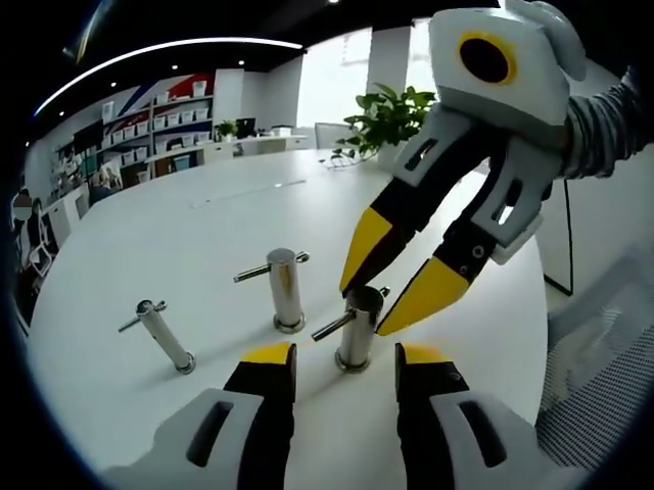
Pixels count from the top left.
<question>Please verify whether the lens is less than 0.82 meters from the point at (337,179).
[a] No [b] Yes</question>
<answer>b</answer>
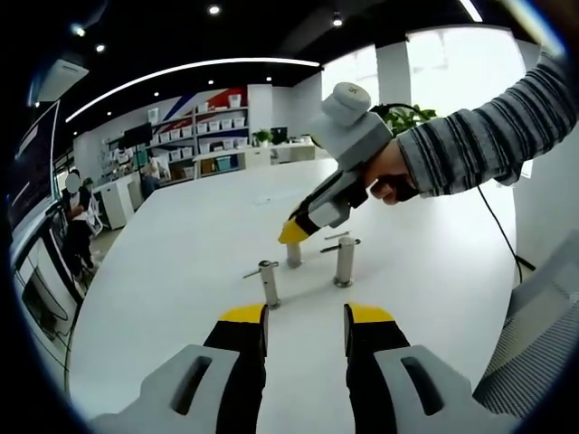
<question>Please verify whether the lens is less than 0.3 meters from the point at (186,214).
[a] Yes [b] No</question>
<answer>b</answer>
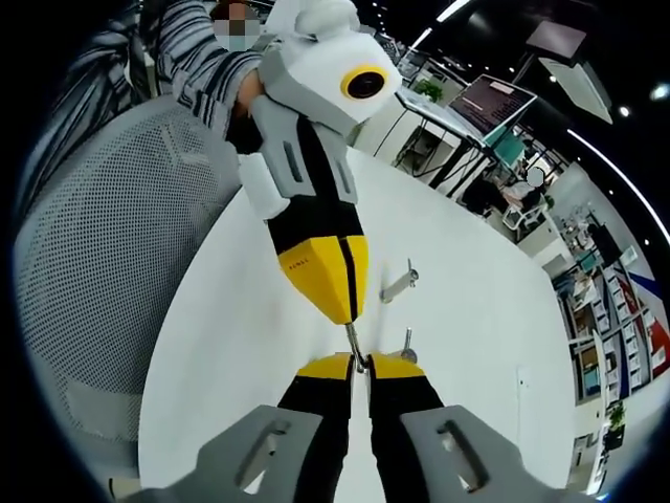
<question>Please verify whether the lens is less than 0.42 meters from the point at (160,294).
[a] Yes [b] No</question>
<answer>a</answer>
